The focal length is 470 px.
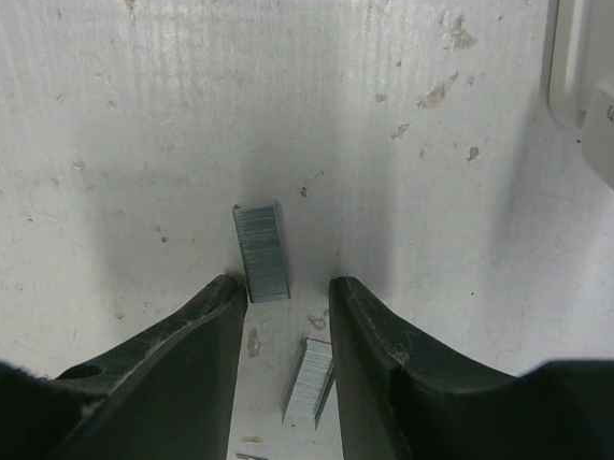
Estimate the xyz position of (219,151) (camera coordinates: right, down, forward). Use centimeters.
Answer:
(-2.5, -2.3, 13.5)

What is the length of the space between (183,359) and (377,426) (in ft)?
0.112

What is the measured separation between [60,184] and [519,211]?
0.139m

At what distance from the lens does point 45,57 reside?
0.411ft

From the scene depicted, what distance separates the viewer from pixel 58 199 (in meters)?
0.139

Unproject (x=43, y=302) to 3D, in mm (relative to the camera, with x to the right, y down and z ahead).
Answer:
(-88, 24, 152)

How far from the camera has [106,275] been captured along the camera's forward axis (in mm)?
149

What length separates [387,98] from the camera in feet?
0.429

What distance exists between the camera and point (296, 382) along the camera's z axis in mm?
164

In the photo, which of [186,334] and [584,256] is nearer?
[186,334]

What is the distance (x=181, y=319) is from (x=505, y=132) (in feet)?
0.336

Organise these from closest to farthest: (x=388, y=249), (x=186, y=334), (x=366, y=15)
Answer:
(x=186, y=334)
(x=366, y=15)
(x=388, y=249)

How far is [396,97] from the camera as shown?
131 mm

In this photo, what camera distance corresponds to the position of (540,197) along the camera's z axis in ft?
0.464

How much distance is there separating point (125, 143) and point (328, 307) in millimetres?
81

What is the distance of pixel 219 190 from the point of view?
0.139m

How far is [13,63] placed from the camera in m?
0.126

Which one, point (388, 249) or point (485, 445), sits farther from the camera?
point (388, 249)

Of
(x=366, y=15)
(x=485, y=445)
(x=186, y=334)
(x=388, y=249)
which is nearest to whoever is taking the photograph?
(x=485, y=445)

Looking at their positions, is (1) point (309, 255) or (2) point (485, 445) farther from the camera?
(1) point (309, 255)

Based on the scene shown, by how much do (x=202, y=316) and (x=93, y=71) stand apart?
0.077 m

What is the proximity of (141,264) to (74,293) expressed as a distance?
0.026m

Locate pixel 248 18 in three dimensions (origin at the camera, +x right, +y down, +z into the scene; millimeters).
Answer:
(-15, -56, 123)
